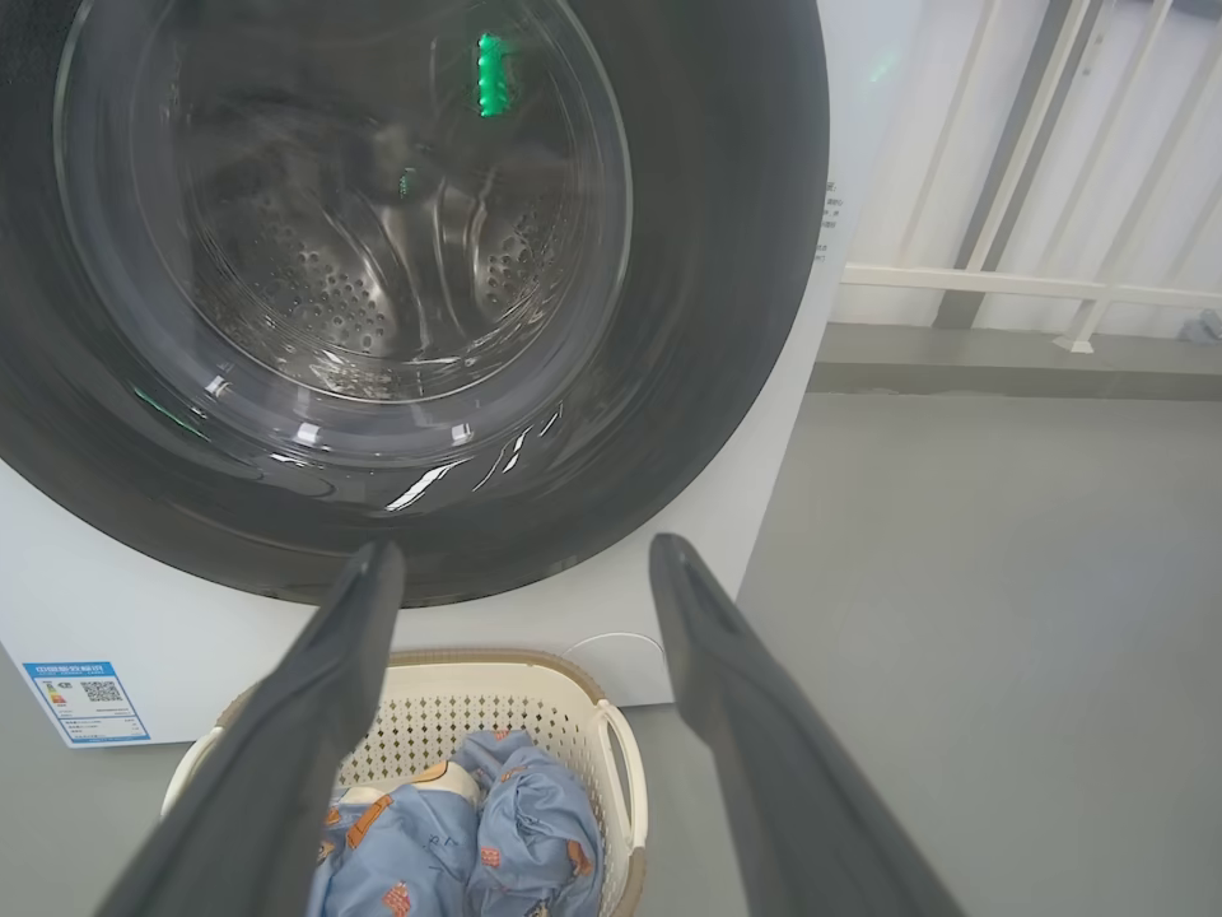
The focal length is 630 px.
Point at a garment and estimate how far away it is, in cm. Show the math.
Pixel: (539, 876)
Opposite edges: (478, 830), (593, 818)
Apparent span = sqrt((593 - 478)^2 + (830 - 818)^2) = 116 px
Real span: about 7.9 cm
Distance from the camera = focal length * real span / apparent span = 630 * 7.9 / 116 = 42.9 cm
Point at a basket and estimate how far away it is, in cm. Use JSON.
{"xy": [460, 692], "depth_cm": 51.7}
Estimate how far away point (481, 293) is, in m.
0.408
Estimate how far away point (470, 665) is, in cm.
50.9
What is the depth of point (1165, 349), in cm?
139.6
